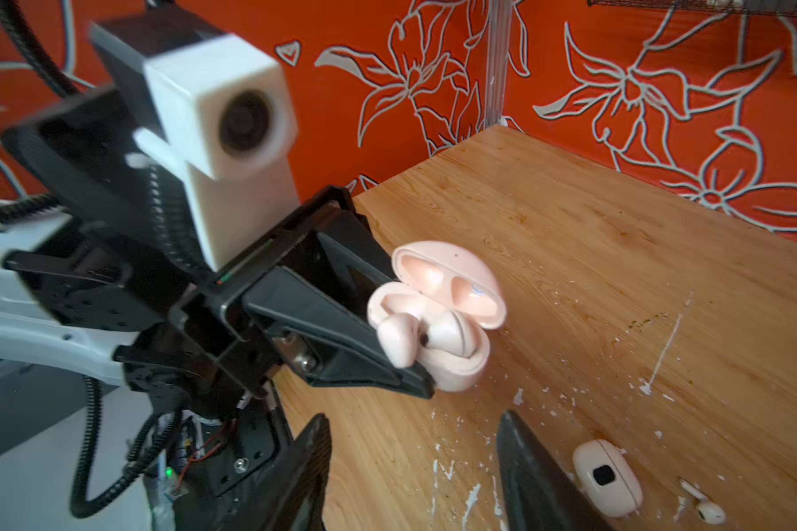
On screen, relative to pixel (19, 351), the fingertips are lower.
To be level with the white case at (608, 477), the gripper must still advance 3.8in.
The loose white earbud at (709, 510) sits 13.4in from the gripper's fingertips.
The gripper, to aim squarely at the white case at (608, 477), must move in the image down.
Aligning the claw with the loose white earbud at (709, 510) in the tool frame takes 10.0in right and 8.3in down.
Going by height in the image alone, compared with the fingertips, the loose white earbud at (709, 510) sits lower.
